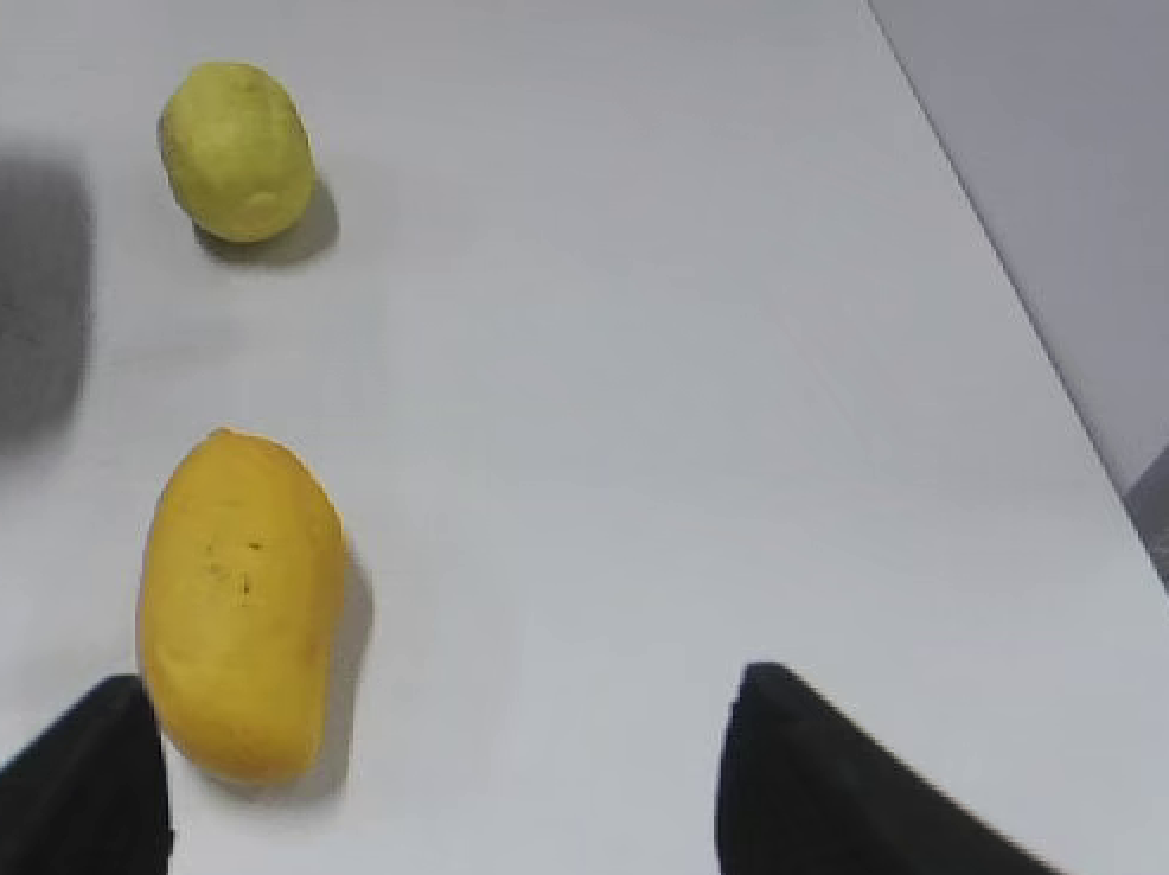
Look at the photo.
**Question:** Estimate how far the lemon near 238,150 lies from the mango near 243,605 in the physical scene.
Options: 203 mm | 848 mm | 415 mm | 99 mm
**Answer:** 203 mm

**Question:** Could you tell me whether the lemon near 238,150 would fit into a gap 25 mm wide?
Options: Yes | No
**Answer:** No

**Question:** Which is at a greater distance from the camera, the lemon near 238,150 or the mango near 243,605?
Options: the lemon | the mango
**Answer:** the lemon

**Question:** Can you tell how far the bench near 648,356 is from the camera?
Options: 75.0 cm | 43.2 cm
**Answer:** 43.2 cm

